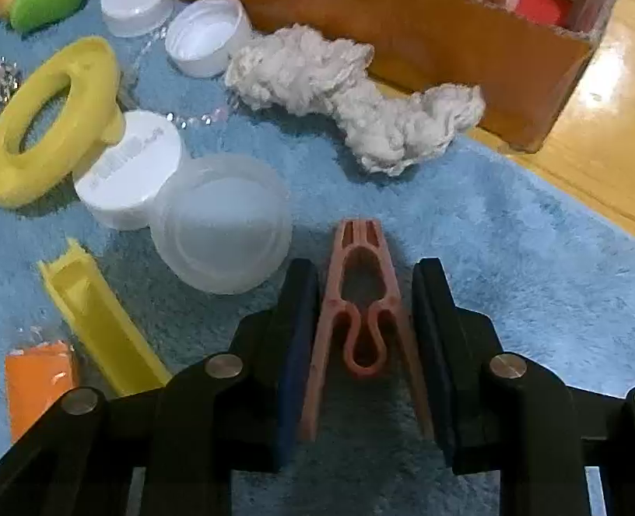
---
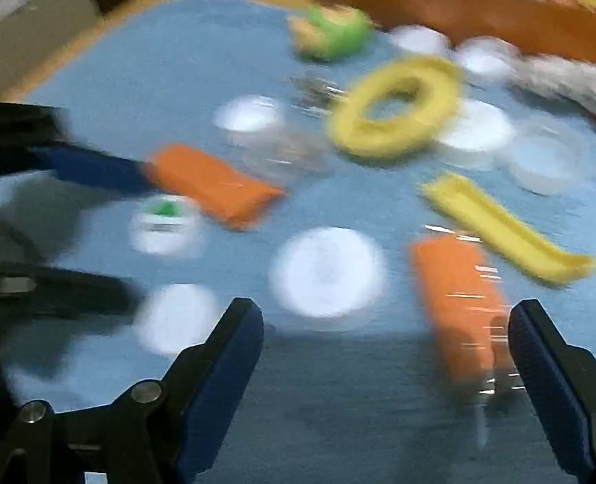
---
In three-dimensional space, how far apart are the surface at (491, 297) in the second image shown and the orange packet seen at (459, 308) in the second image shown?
12 mm
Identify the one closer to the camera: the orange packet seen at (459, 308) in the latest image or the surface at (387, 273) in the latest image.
the orange packet seen at (459, 308) in the latest image
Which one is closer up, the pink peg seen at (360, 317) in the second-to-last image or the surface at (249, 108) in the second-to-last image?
the pink peg seen at (360, 317) in the second-to-last image
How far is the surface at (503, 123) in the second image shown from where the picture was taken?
174 mm
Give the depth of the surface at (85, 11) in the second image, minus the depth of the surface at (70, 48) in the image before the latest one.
1012 mm
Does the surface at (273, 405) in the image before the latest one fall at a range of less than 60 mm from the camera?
nope
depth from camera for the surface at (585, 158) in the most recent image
162 mm
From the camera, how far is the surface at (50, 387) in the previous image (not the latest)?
113 mm
